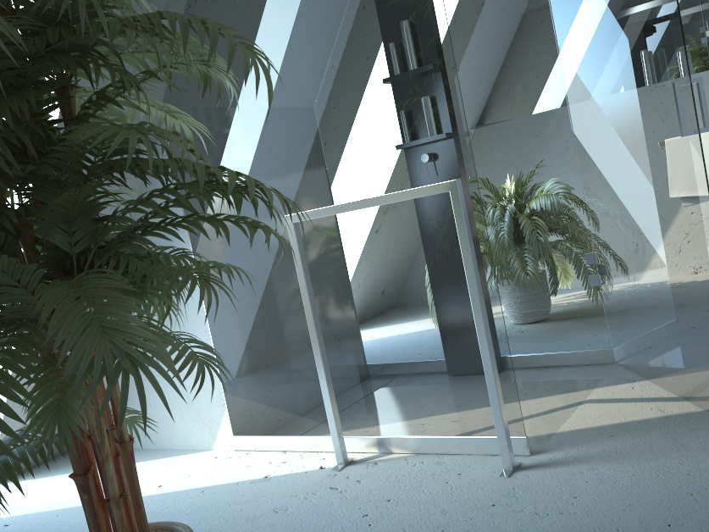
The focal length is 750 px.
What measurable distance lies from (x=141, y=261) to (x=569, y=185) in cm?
214

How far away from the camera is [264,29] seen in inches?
99.8

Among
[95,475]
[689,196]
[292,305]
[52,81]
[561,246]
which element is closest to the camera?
[52,81]

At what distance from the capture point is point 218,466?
280 cm

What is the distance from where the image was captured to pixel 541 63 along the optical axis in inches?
120

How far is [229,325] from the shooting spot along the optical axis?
2.86m

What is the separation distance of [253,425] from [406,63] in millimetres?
1473

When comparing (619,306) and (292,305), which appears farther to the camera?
(619,306)

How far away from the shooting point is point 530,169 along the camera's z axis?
10.4 feet

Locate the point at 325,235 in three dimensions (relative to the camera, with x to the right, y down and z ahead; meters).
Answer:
(-0.10, -0.10, 2.55)

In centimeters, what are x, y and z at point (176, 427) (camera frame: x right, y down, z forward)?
(-74, 67, 313)

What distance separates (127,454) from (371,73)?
1392 mm

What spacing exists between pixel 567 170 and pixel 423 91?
1060 mm

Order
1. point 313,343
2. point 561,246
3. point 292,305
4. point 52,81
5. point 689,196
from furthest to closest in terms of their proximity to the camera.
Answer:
1. point 561,246
2. point 292,305
3. point 313,343
4. point 689,196
5. point 52,81

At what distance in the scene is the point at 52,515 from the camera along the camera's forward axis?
8.61 feet

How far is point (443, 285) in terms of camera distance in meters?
2.34

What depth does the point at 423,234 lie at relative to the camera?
2.34m

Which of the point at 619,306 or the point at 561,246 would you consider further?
the point at 561,246

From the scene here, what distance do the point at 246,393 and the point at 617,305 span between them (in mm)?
1477

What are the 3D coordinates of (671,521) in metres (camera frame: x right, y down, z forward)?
(0.72, 0.58, 1.71)

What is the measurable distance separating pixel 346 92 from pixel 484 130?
102 cm

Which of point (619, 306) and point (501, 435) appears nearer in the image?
point (501, 435)

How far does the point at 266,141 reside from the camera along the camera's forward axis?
2613 millimetres
